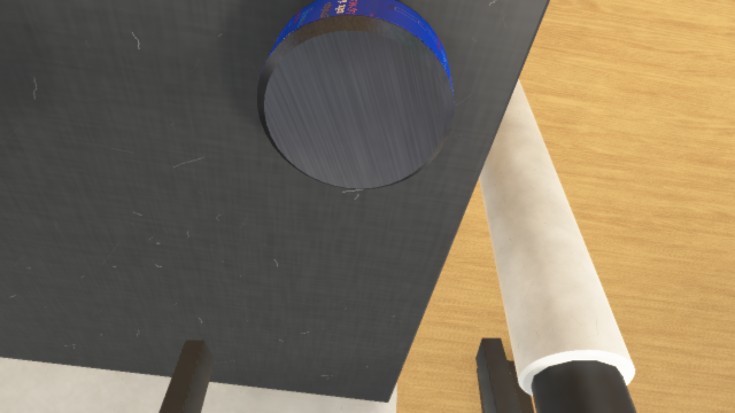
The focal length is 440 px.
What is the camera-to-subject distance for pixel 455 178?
253 mm

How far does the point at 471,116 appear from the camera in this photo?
0.225m

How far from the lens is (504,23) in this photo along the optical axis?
192 millimetres

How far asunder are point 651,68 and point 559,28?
28.6 centimetres

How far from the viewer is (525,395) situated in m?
2.125

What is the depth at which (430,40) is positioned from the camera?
17.7 cm

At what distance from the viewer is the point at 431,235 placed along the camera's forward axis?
0.286m

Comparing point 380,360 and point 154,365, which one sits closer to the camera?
point 380,360

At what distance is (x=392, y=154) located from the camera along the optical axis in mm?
200

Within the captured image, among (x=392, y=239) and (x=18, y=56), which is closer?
(x=18, y=56)

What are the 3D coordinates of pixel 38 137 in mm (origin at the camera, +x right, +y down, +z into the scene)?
(-185, -39, 250)

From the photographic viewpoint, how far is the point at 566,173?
4.676 feet

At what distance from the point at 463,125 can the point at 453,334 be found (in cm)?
202.8

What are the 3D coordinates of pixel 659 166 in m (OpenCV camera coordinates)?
(0.913, -0.124, 1.386)

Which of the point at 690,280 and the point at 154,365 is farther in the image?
the point at 690,280

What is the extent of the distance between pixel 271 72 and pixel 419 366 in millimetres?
2372

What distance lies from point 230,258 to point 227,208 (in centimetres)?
5.1
